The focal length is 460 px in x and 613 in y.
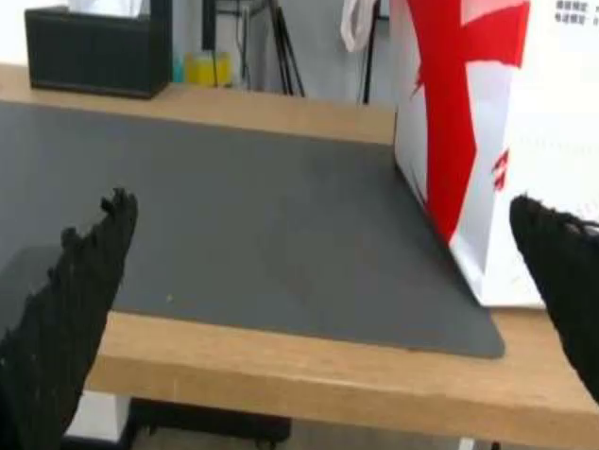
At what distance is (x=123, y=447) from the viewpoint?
131.0 centimetres

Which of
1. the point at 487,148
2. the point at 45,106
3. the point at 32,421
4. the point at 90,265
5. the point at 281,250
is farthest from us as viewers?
the point at 45,106

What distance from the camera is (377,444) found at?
143.4 centimetres

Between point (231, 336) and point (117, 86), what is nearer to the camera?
point (231, 336)

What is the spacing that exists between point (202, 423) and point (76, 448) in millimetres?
358

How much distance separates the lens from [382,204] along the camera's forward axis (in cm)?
48.1

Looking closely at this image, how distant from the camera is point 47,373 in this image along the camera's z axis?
8.3 cm

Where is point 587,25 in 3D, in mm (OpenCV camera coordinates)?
(182, -95, 290)

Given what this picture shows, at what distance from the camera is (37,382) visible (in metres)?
0.080

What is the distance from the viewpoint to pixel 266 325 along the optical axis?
0.310 metres

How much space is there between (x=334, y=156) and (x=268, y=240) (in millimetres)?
217

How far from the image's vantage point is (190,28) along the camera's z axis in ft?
4.532

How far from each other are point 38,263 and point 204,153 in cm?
48.4

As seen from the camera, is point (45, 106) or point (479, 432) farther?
point (45, 106)

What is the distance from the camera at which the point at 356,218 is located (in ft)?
1.481

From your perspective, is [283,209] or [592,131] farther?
[283,209]

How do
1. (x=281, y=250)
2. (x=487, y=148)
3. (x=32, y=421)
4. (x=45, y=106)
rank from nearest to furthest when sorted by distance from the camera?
(x=32, y=421) → (x=487, y=148) → (x=281, y=250) → (x=45, y=106)

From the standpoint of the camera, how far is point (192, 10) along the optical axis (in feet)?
4.512

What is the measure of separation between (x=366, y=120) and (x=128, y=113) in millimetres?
376

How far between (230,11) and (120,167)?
5.262 ft

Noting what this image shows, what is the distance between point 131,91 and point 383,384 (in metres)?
0.611

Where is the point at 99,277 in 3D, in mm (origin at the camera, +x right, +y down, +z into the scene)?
(-46, 9, 104)

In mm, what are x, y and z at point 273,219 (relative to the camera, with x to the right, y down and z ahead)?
(-24, -4, 432)
